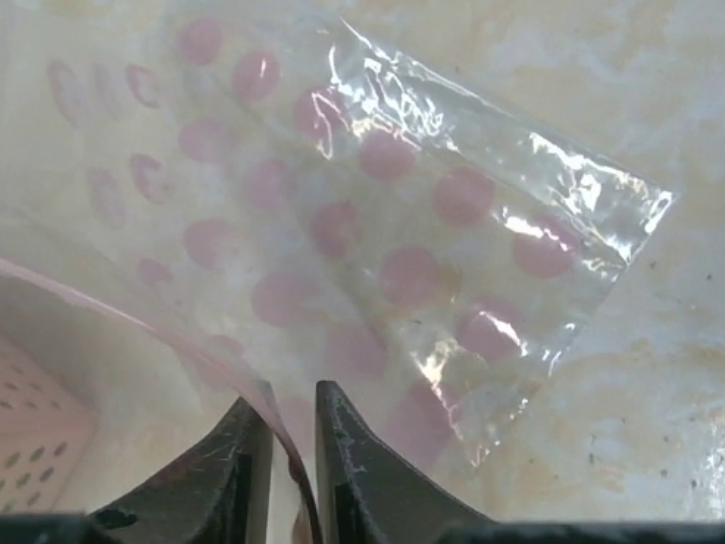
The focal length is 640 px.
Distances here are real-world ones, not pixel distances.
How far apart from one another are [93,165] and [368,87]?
154 millimetres

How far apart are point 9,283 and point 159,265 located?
0.099 m

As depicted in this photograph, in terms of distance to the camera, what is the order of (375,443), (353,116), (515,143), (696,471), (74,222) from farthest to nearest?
(74,222), (353,116), (515,143), (696,471), (375,443)

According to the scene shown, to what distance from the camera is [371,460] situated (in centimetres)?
9.6

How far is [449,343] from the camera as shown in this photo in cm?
26.9

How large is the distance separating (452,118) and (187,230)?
13.7cm

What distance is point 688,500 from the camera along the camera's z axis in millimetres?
237

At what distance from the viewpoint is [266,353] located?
29.1 cm

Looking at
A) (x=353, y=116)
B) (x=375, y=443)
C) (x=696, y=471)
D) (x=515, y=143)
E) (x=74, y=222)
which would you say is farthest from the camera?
(x=74, y=222)

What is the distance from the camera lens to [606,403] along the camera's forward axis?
24.9 centimetres

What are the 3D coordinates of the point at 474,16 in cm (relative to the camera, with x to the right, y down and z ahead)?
(4.8, -11.1, 28.7)

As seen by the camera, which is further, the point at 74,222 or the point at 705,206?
the point at 74,222

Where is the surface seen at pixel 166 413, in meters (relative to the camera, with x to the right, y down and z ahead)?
(-0.096, 0.069, 0.301)

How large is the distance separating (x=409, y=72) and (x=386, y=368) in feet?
0.433

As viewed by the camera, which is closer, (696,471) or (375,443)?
(375,443)

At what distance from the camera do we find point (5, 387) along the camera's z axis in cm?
27.4

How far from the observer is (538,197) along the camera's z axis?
0.879 ft

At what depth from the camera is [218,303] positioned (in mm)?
301

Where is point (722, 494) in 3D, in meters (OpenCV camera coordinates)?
(0.129, 0.081, 0.234)

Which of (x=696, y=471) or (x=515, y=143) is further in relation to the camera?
(x=515, y=143)

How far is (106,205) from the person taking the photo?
0.328 meters

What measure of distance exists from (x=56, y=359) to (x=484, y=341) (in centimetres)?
22.1

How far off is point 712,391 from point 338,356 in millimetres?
145
